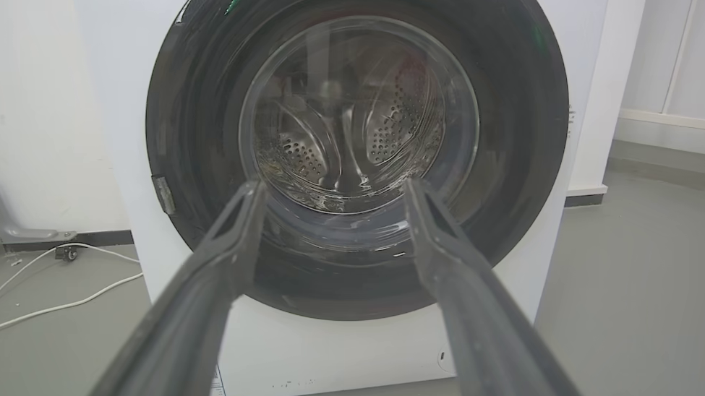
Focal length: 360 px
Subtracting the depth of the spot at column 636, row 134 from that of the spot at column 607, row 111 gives -44.3 cm.
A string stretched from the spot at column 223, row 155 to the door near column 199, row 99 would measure 7.5 cm.
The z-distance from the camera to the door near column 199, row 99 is 38.1 cm.
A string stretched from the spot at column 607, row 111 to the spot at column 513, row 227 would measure 96.4 cm.
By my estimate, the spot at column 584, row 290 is 91.2 cm from the camera.
